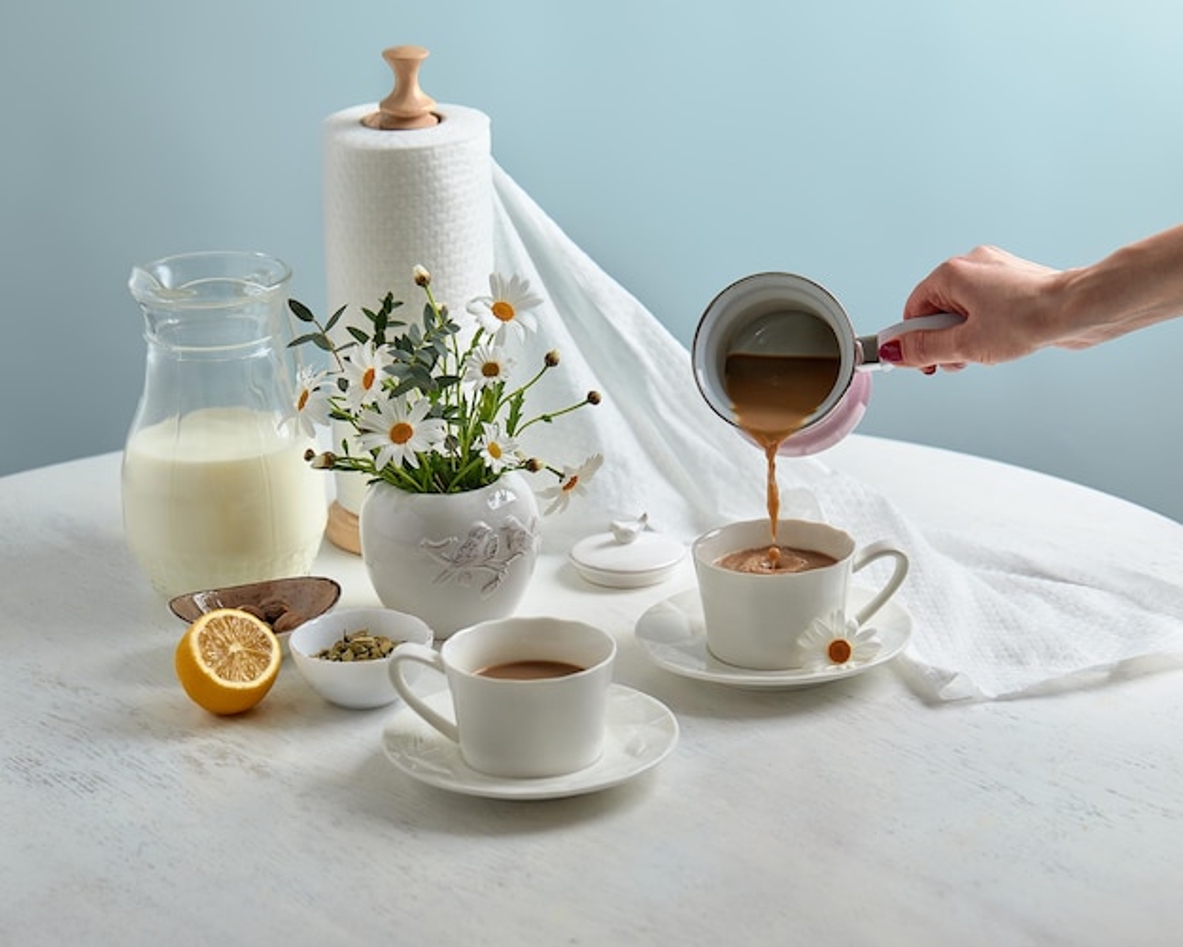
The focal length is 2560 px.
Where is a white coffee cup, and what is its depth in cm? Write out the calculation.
Position in the image: (518, 704)
Endpoints: (392, 679), (605, 705)
Apparent size = √((605 - 392)² + (705 - 679)²) = 215 px
Real size ≈ 11.3 cm
Distance from the camera = focal length × real size / apparent size = 2560 × 11.3 / 215 = 134.5 cm
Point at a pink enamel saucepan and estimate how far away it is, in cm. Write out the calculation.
Position in the image: (800, 337)
Endpoints: (698, 326), (959, 324)
Apparent size = √((959 - 698)² + (326 - 324)²) = 261 px
Real size ≈ 15.2 cm
Distance from the camera = focal length × real size / apparent size = 2560 × 15.2 / 261 = 149.1 cm
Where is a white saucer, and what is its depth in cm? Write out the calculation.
Position in the image: (613, 768)
Endpoints: (394, 760), (677, 741)
Apparent size = √((677 - 394)² + (760 - 741)²) = 284 px
Real size ≈ 15.2 cm
Distance from the camera = focal length × real size / apparent size = 2560 × 15.2 / 284 = 137.0 cm
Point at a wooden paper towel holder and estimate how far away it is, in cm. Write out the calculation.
Position in the image: (386, 118)
Endpoints: (341, 549), (412, 46)
Apparent size = √((412 - 341)² + (549 - 46)²) = 508 px
Real size ≈ 32.6 cm
Distance from the camera = focal length × real size / apparent size = 2560 × 32.6 / 508 = 164.3 cm
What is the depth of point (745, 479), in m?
1.75
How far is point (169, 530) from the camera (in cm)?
155.4
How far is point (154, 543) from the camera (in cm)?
156.2
